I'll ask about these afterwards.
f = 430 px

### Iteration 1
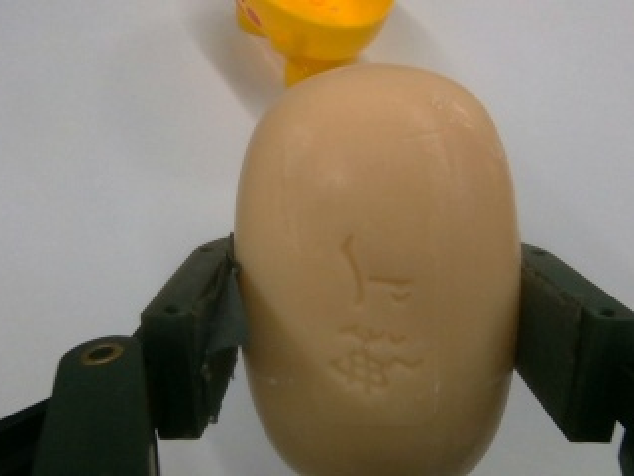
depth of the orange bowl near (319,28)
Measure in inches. roughly 8.3 inches
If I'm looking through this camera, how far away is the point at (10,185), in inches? roughly 8.5 inches
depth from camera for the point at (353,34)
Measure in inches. roughly 8.7 inches

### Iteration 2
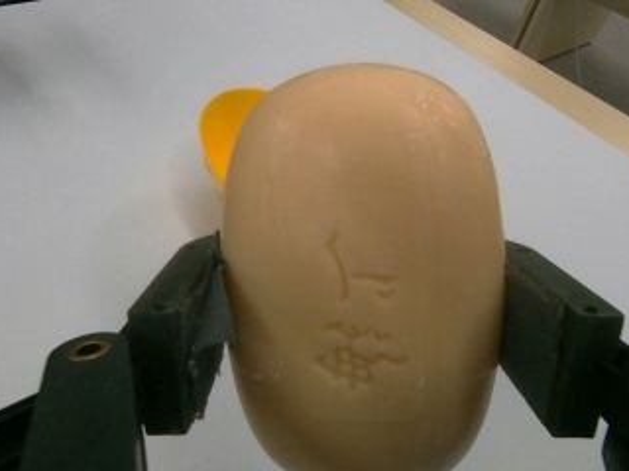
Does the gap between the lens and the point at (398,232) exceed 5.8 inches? no
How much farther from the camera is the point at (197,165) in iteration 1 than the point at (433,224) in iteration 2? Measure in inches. 5.7 inches
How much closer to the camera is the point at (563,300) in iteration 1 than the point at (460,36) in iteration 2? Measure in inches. 19.3 inches
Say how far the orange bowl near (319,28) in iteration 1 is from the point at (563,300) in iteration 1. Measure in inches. roughly 7.2 inches
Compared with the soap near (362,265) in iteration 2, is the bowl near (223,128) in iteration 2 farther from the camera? yes
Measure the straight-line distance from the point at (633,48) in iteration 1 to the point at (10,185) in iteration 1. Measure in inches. roughly 14.9 inches
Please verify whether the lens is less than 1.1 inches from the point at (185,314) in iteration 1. no
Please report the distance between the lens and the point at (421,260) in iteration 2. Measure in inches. roughly 3.0 inches
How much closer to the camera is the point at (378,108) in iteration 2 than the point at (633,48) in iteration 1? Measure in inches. 7.9 inches
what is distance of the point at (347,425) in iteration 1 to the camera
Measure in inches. roughly 3.1 inches
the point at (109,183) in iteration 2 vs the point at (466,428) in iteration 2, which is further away the point at (109,183) in iteration 2
